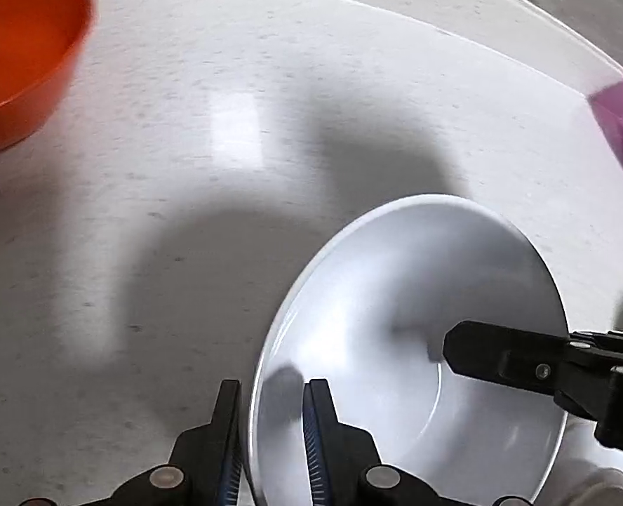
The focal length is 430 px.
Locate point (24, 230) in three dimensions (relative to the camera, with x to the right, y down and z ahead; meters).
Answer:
(-0.105, -0.010, 0.134)

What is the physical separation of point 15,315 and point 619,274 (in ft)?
1.335

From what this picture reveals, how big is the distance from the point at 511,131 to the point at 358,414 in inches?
8.89

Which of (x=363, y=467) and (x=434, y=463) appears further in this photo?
(x=434, y=463)

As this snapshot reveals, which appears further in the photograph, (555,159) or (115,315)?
(555,159)

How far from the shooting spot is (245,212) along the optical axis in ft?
0.565

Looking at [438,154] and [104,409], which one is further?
[438,154]

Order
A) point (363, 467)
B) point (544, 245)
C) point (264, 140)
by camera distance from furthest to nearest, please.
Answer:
point (544, 245) > point (264, 140) > point (363, 467)

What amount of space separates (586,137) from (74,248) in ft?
1.327

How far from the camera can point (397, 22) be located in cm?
24.7

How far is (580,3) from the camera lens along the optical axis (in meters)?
0.270

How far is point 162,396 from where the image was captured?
14.1cm

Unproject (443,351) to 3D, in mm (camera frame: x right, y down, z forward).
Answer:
(52, 37, 160)

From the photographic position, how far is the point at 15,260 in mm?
130

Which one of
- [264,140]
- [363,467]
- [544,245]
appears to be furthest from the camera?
[544,245]

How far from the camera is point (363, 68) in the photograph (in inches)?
8.69

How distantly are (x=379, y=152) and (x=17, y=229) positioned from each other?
166mm

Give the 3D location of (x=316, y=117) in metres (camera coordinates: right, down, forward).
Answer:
(0.003, -0.064, 0.199)

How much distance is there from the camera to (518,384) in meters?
0.134

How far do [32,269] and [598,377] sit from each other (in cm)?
19.1

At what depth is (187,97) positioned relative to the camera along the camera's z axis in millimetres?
173

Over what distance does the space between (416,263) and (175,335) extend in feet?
0.296

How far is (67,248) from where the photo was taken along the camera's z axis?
14.0cm
